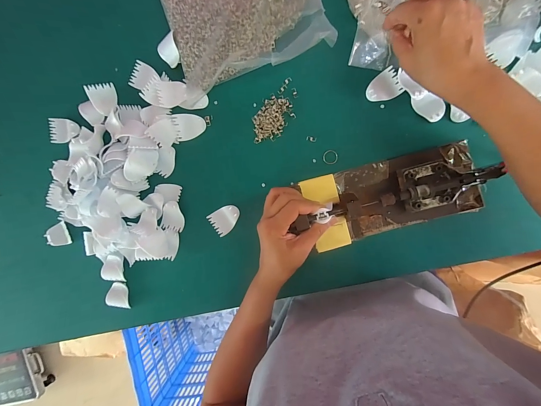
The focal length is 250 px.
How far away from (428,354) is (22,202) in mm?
1038

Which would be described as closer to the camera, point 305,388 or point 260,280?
point 305,388

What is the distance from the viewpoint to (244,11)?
358 mm

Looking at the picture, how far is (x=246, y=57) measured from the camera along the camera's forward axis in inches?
14.69

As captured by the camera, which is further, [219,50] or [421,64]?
[219,50]

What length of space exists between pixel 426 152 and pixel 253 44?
0.292 m

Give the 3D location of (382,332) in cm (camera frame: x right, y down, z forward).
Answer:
(11.3, 13.0, 25.5)

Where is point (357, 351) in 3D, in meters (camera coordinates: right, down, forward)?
(0.087, 0.148, 0.254)

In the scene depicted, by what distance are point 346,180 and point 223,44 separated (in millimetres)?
264

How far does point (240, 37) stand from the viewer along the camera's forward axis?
36.5cm

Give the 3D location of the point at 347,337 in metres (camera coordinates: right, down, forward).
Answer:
(0.081, 0.144, 0.270)

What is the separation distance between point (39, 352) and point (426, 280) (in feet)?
5.116

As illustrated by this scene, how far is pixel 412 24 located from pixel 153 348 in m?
1.077

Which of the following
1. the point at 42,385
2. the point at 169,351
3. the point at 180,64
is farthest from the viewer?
the point at 42,385

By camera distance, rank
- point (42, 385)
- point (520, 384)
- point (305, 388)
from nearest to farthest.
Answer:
1. point (520, 384)
2. point (305, 388)
3. point (42, 385)

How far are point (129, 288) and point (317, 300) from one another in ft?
1.004

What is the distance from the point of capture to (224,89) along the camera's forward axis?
1.273 feet

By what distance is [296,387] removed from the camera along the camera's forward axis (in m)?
0.241

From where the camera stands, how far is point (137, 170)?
0.385 metres

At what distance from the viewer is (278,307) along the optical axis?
46.8 centimetres

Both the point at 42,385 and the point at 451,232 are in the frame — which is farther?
the point at 42,385

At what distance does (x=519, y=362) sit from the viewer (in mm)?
228

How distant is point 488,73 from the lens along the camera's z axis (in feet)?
0.826
